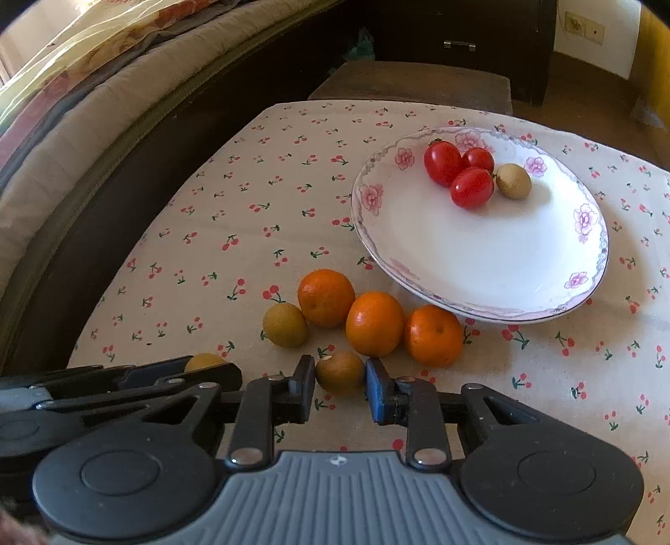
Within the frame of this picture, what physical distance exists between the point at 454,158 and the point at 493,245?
0.07 m

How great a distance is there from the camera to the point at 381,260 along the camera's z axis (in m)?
0.17

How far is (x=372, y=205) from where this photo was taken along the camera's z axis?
0.677 ft

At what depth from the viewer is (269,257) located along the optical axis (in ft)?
0.74

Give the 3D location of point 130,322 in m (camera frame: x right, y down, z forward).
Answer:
(-0.173, 0.025, 0.216)

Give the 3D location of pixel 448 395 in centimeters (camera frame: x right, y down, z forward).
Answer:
(3.4, 3.2, 8.9)

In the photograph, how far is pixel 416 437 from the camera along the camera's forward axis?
6.4 centimetres

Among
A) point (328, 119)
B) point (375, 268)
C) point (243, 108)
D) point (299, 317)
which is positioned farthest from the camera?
point (243, 108)

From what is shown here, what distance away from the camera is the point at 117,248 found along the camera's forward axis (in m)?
0.27

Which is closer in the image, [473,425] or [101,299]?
[473,425]

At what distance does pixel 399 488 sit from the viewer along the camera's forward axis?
0.05m

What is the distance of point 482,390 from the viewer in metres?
0.09

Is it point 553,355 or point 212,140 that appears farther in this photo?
point 212,140

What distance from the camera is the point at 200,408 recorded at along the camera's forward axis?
2.88 inches

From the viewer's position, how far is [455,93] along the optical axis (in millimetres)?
321

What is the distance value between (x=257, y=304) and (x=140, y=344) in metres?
0.10

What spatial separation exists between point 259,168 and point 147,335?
0.629ft

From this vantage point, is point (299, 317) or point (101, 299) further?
point (101, 299)

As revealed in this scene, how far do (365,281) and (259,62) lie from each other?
42.4 centimetres

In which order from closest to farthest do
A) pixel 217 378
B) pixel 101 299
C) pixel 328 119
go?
1. pixel 217 378
2. pixel 101 299
3. pixel 328 119

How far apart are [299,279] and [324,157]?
0.471 ft

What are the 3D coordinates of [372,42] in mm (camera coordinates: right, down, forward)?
(96, -711, 680)

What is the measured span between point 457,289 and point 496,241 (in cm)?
5.2
